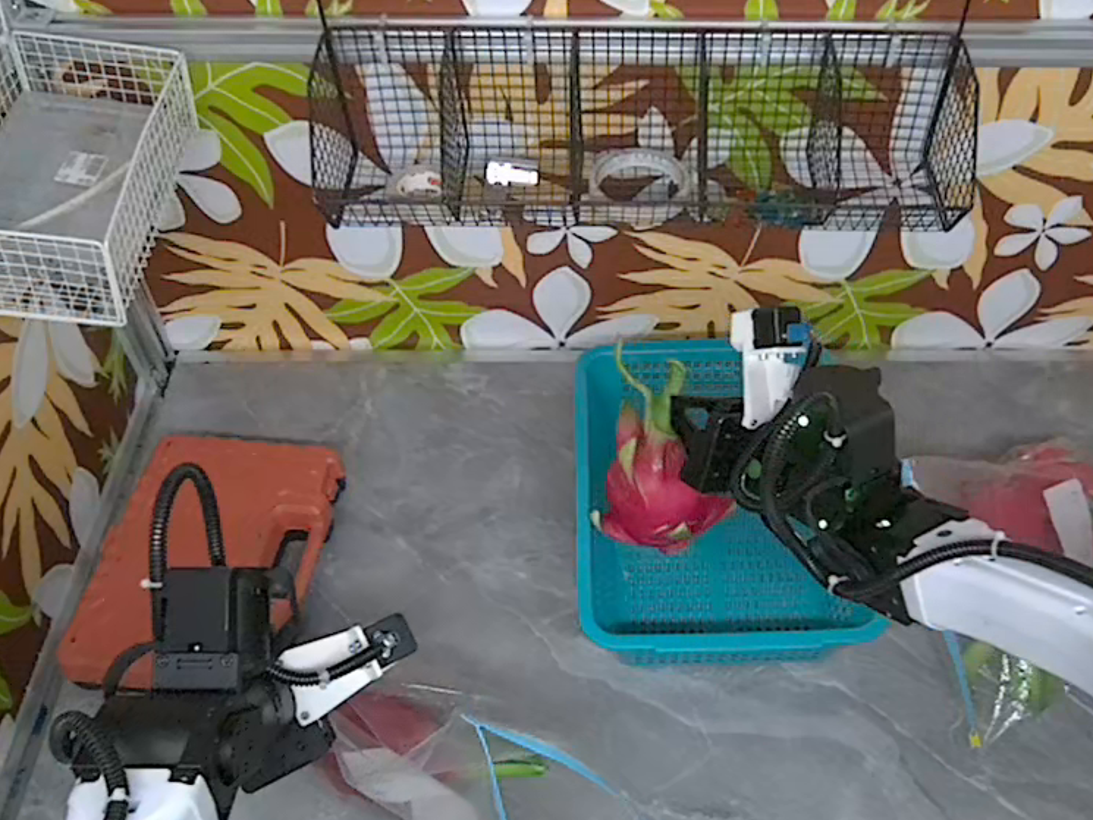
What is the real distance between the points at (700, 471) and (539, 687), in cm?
29.1
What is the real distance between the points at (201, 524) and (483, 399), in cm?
52.1
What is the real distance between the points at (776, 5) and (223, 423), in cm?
71.8
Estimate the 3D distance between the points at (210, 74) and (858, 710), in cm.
83.0
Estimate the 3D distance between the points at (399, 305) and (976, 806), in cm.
78.6
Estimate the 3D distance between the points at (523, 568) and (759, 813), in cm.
32.2
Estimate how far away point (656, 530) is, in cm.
93.5
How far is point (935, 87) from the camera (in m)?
0.96
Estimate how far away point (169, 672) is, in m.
0.62
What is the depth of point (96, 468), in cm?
114.9
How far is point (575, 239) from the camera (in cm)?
114.3
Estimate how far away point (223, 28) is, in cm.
94.7
